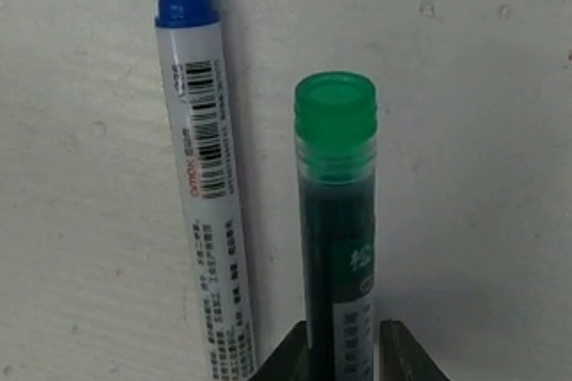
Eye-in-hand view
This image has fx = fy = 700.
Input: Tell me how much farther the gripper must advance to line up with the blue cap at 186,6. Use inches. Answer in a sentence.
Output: Counting only the direction the gripper points, the blue cap at 186,6 is ahead of the jaw tips by 1.0 in.
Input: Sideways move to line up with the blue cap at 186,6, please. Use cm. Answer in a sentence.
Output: With respect to the gripper tips, the lateral displacement of the blue cap at 186,6 is 2.8 cm to the left.
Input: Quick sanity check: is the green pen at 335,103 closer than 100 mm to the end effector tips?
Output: Yes.
